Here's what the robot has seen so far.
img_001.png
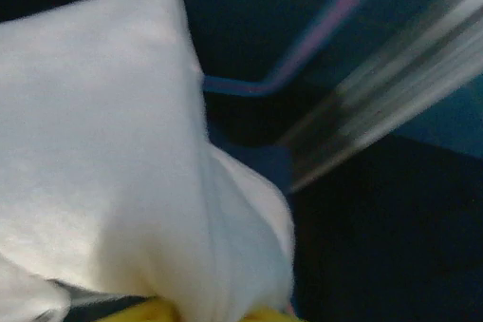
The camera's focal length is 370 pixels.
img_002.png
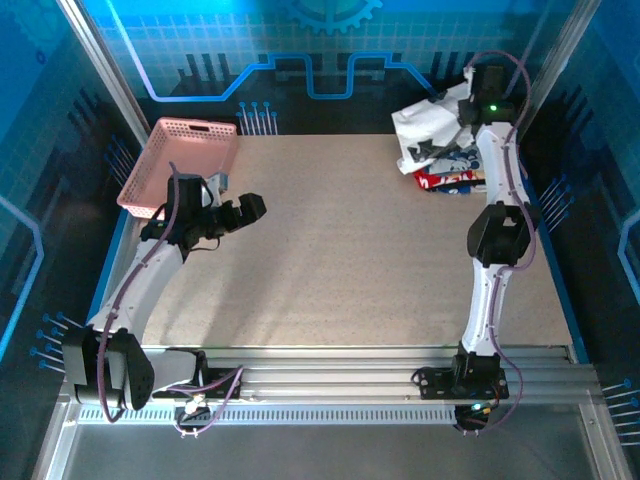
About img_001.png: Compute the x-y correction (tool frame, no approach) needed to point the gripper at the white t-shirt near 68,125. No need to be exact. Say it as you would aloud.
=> Left four centimetres and up three centimetres.
